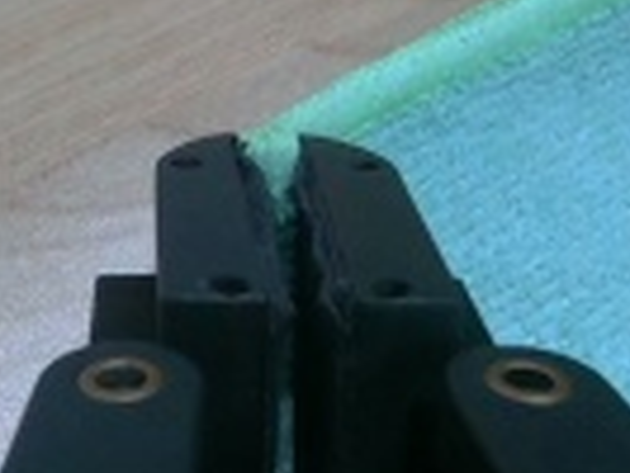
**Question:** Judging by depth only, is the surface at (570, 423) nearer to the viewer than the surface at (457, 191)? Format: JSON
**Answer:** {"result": true}

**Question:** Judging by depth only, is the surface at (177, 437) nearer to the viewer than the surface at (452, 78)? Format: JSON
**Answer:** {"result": true}

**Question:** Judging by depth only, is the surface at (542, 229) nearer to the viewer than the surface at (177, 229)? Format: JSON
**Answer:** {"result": false}

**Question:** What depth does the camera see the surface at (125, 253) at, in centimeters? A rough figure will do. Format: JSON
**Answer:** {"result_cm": 13}

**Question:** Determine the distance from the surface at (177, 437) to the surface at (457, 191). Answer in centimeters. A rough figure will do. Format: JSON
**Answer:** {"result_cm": 6}

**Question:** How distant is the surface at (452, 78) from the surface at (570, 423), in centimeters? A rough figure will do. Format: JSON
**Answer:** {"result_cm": 6}

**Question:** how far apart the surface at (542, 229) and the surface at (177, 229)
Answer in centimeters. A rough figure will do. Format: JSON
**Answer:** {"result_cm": 5}

